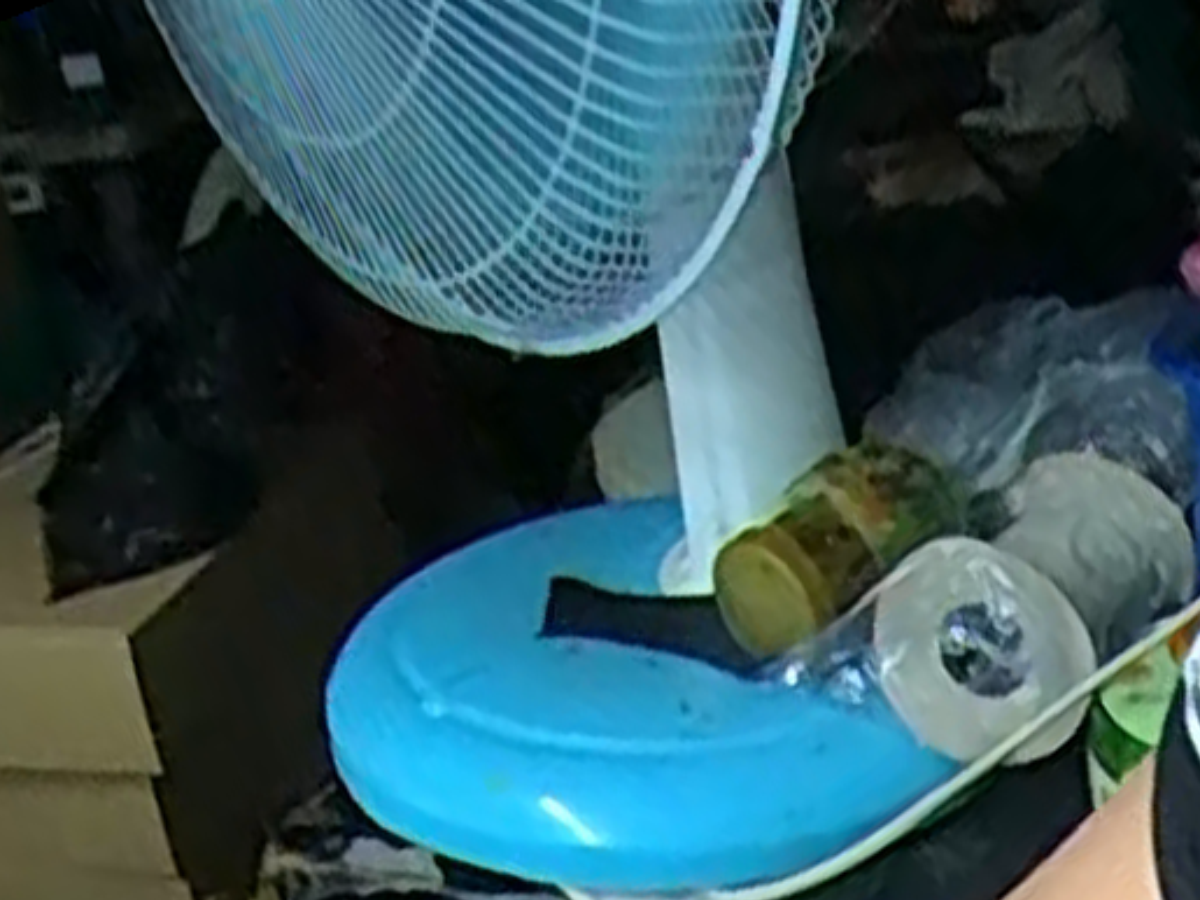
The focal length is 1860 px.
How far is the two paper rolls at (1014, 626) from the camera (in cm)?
71.6
